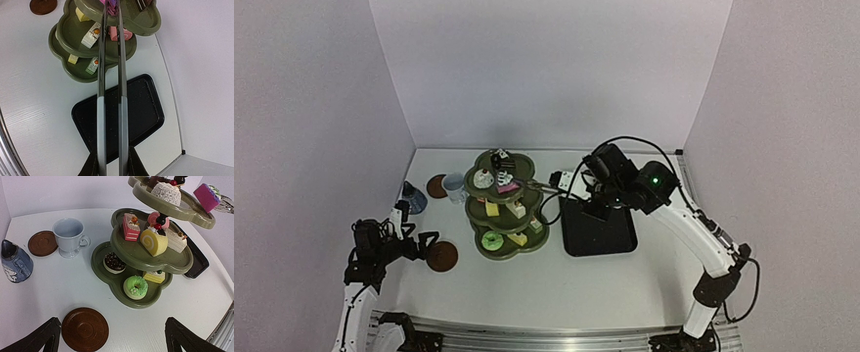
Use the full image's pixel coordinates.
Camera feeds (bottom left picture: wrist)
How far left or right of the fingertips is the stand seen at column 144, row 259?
Probably 6.2 cm to the right.

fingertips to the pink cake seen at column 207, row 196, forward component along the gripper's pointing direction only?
Looks like 13.2 cm.

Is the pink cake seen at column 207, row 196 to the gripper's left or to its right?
right

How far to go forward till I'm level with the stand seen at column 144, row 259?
It's 15.9 cm.

